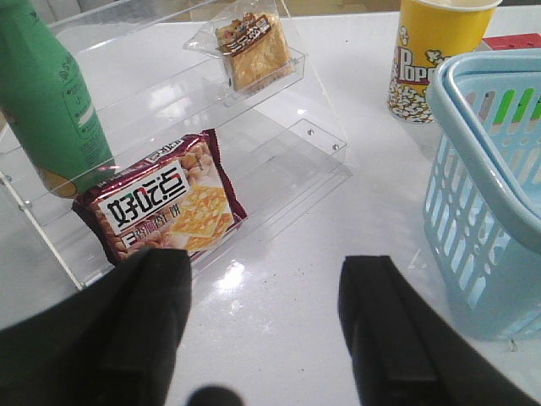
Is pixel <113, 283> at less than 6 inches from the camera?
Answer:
Yes.
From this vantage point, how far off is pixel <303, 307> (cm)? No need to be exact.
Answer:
42 centimetres.
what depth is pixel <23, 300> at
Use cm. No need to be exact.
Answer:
43 centimetres.
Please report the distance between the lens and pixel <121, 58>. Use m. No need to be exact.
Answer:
0.75 metres.
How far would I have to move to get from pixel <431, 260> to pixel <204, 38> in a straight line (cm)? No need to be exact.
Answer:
34 centimetres.
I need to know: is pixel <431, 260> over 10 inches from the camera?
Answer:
Yes.
